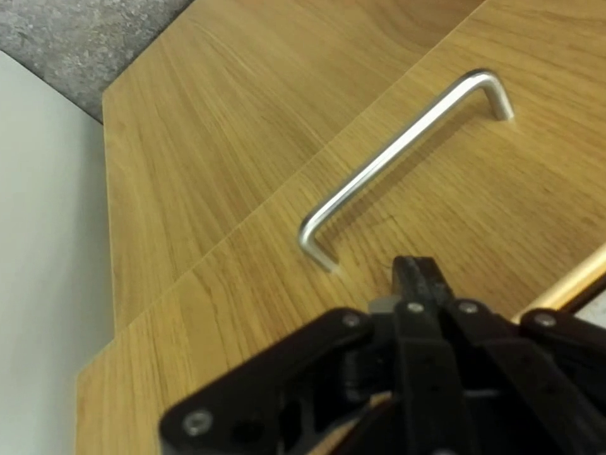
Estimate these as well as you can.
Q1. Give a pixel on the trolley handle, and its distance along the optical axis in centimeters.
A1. No trolley handle in this image.

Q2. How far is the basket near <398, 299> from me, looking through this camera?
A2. Not visible.

Q3. Locate a handle and estimate the distance from the camera (centimeters).
A3. <389, 153>, 21.6 centimetres

Q4. Identify the one closer to the camera: the spot at pixel <394, 26> or the spot at pixel <281, 358>.
A4. The spot at pixel <281, 358>.

Q5. Compare the depth of the spot at pixel <141, 181> and the spot at pixel <398, 65>; which is closer to the camera?
A5. The spot at pixel <398, 65>.

